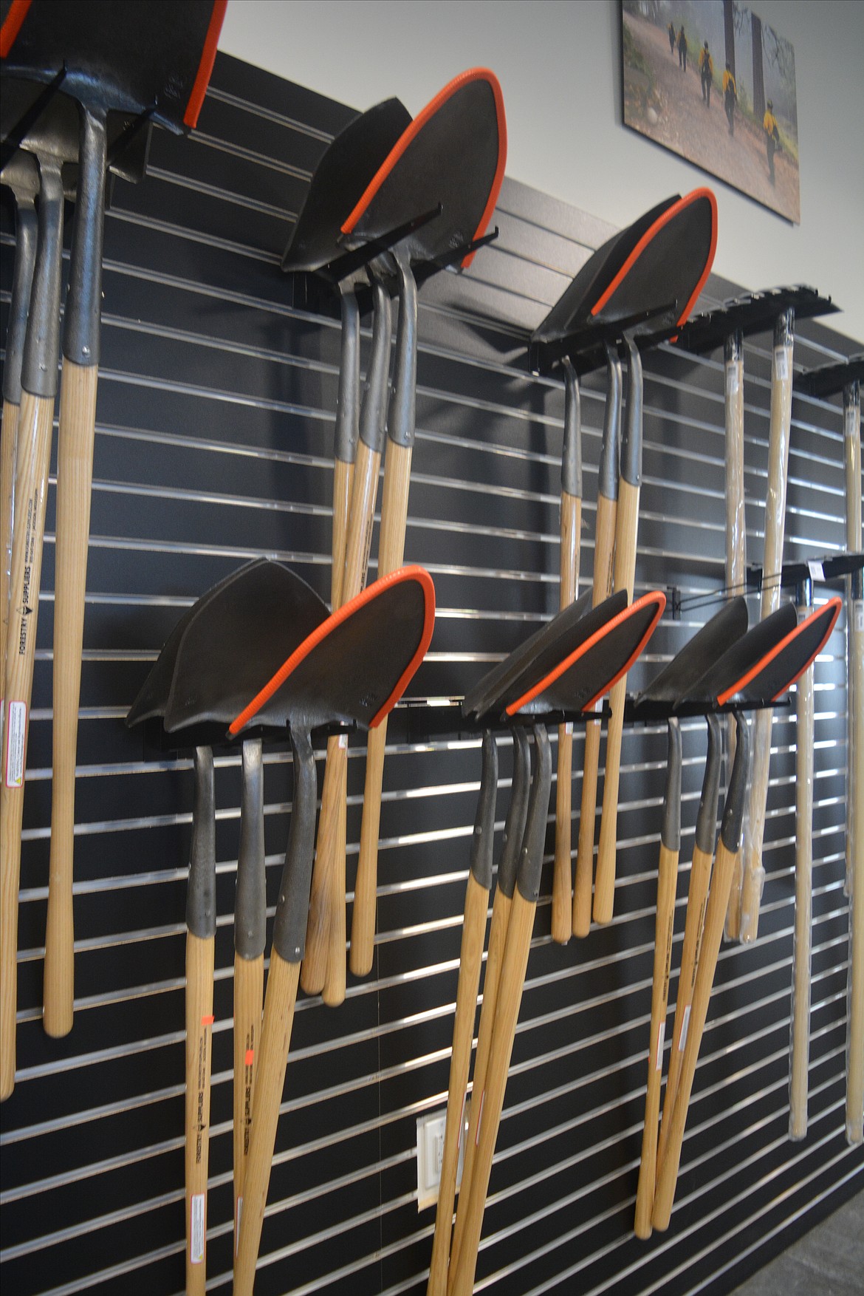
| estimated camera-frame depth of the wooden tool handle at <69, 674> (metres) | 1.111 |
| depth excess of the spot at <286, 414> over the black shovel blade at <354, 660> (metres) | 0.333 |
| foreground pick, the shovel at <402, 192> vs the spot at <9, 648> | spot at <9, 648> |
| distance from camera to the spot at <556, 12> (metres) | 1.856 |
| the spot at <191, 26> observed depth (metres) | 1.049 |
